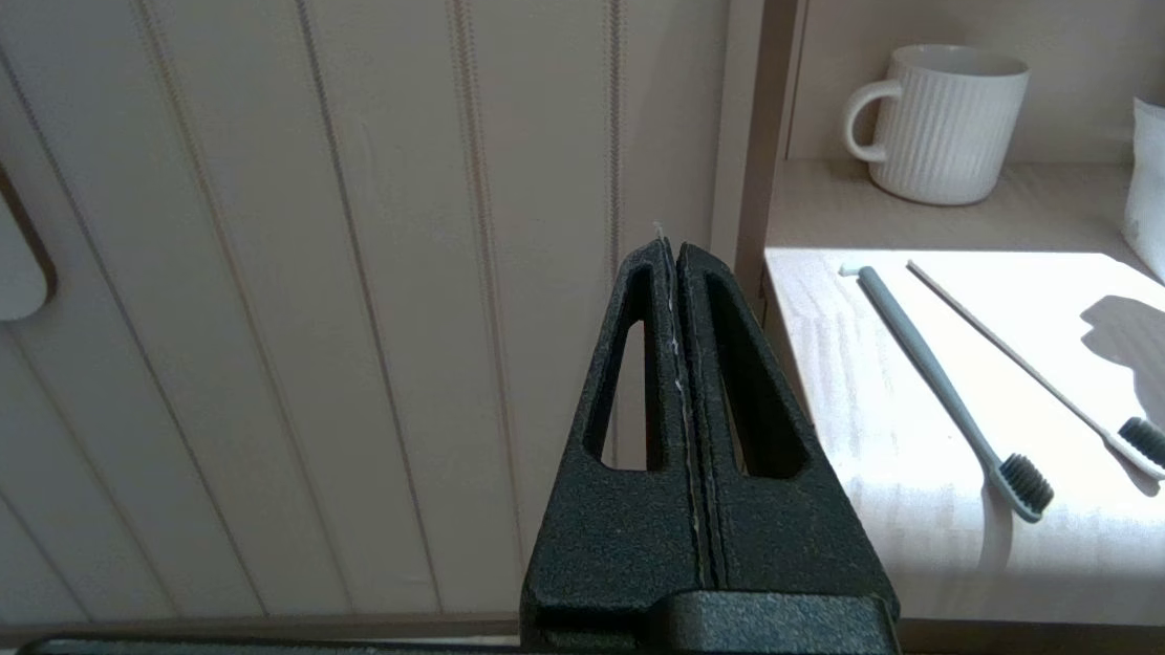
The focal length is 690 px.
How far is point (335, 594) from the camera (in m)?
0.94
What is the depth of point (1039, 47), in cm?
55.3
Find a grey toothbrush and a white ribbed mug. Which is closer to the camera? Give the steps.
Grey toothbrush: at (1019, 483), depth: about 30.6 cm
White ribbed mug: at (950, 92), depth: about 47.7 cm
Comparison: 30.6 < 47.7
Closer to the camera: grey toothbrush
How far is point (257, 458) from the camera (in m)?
0.78
